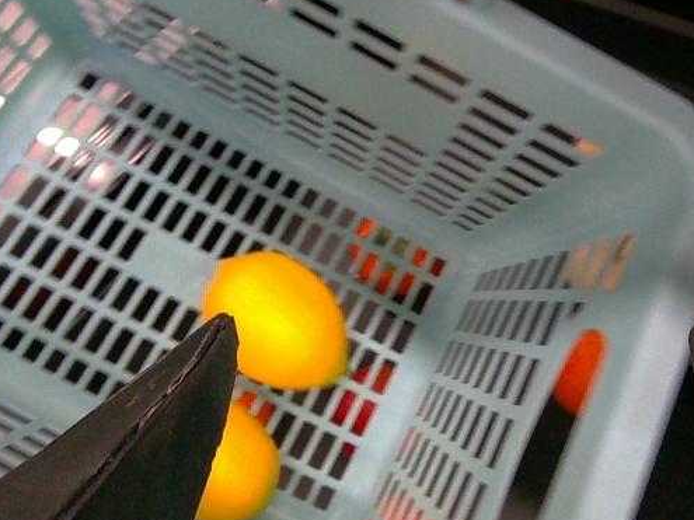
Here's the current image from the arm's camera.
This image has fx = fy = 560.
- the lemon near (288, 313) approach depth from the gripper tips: 16.3 cm
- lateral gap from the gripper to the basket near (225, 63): Left by 11.5 cm
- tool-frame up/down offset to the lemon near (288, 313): Down by 13.4 cm
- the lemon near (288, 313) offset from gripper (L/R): Left by 7.8 cm
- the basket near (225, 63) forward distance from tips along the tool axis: 23.5 cm
